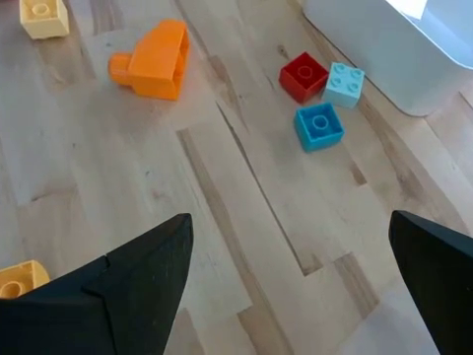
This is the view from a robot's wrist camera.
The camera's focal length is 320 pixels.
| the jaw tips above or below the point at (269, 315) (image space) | above |
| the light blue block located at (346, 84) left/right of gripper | right |
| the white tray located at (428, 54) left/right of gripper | right |
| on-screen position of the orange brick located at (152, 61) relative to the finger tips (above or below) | above |
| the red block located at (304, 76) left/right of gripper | right |
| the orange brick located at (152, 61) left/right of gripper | left |
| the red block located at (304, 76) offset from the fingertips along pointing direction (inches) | 8.3 |
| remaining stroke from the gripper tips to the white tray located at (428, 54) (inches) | 6.5 |
